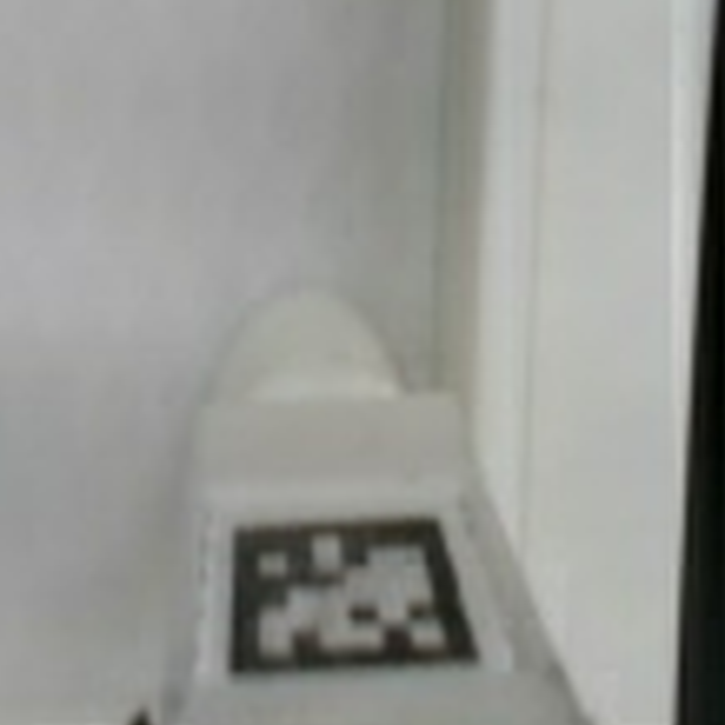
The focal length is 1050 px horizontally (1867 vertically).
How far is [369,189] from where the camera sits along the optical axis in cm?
15.3

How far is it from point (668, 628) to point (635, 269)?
28 mm

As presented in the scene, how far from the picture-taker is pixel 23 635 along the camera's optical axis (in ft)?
0.51

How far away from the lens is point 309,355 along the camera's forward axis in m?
0.14

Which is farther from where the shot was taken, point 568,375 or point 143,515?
point 143,515

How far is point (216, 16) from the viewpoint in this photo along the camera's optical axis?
0.483 ft

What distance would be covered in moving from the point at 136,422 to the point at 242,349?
0.02 m

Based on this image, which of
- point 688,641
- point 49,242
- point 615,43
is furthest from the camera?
point 688,641

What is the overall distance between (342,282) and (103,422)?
3.7cm

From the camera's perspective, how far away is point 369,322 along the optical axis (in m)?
0.15

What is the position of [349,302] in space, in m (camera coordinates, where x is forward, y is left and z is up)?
(0.154, 0.002, 0.005)

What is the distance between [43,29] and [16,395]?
30 mm

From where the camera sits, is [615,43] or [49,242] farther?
[49,242]

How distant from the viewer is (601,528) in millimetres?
137

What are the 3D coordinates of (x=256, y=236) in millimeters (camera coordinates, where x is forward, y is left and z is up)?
(152, 16, 10)

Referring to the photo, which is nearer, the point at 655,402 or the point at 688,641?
the point at 655,402

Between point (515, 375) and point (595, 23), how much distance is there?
0.086 feet

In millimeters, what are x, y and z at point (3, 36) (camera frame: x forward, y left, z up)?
(144, 50, 26)

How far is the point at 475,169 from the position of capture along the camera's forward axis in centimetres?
13.4

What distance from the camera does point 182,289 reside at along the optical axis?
15.2cm

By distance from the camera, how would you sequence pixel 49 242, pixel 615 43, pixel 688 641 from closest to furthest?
pixel 615 43 → pixel 49 242 → pixel 688 641

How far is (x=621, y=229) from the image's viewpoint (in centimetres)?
13.2

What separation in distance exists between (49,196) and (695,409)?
0.322ft
